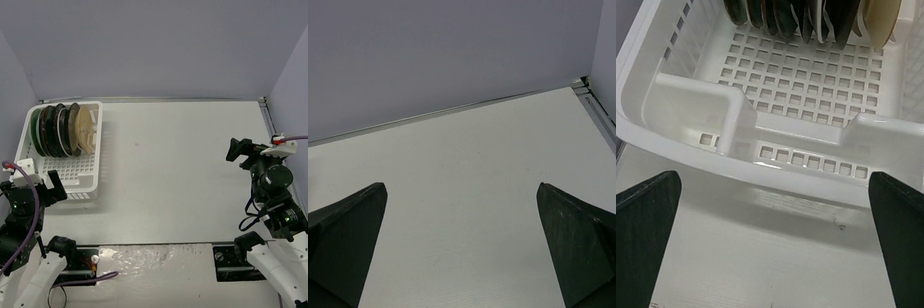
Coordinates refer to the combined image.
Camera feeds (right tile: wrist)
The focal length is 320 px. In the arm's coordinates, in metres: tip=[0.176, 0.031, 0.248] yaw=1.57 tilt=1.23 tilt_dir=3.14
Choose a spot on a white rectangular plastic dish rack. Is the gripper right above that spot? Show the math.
White rectangular plastic dish rack: pixel (798, 184)
Where the gripper would land: (780, 225)
Error right in the image: about 0.015 m
Error up in the image: about 0.018 m
Image right, in the arm's axes = (cos(yaw), sin(yaw)) = (cos(1.57), sin(1.57)) = (0.001, 1.000)
Image up, in the arm's axes = (-sin(yaw), cos(yaw)) = (-1.000, 0.001)
Move = error right * image right + error up * image up = 0.015 * (0.001, 1.000) + 0.018 * (-1.000, 0.001) = (-0.018, 0.015) m
New position = tip + move = (0.176, 0.031) + (-0.018, 0.015) = (0.158, 0.046) m
Distance to move = sqrt((-0.018)^2 + 0.015^2) = 0.023 m
Lined up (within 0.02 m)? 0.023 >= 0.02, so no
